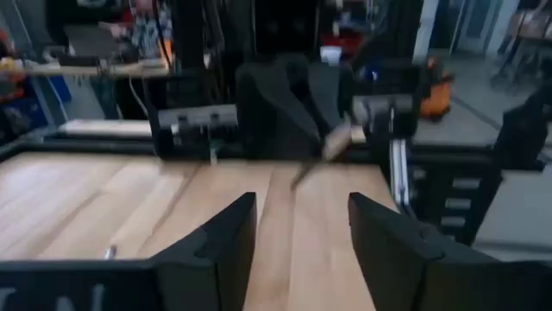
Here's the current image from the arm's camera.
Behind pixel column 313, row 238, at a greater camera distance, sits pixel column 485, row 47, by 377 cm.
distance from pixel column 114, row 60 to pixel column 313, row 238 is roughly 198 cm
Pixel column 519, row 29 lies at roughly 373 cm from the camera.
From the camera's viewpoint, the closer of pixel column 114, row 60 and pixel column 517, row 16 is pixel column 114, row 60.
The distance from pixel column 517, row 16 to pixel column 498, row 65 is 72 cm.
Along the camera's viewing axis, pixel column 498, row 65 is 427 cm out.
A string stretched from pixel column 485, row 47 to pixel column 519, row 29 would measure 44 cm.
